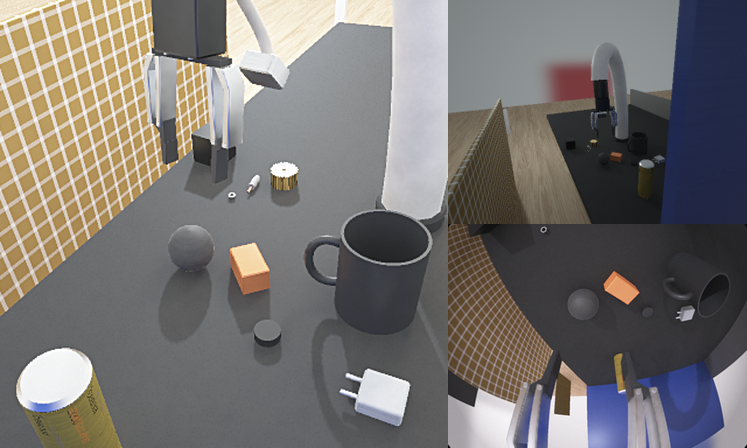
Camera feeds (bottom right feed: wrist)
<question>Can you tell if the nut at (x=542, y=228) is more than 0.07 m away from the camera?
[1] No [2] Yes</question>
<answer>2</answer>
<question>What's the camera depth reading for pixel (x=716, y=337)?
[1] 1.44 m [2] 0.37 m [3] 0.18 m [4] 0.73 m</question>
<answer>2</answer>
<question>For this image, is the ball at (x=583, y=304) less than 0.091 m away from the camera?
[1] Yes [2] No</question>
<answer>2</answer>
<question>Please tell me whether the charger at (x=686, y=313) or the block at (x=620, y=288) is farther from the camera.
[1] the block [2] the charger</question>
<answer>2</answer>
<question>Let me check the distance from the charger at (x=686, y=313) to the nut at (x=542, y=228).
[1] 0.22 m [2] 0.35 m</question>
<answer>2</answer>
